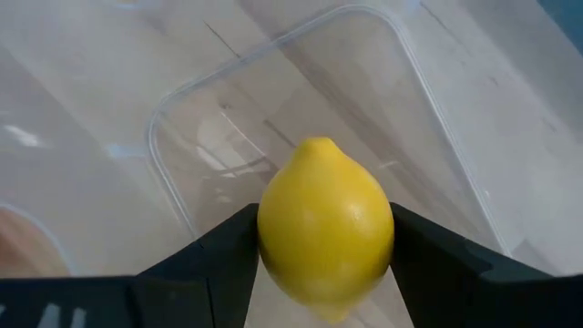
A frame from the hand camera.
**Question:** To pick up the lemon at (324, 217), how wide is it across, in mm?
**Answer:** That'd be about 43 mm.

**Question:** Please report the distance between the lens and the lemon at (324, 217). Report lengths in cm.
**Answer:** It's roughly 7.9 cm from the lens.

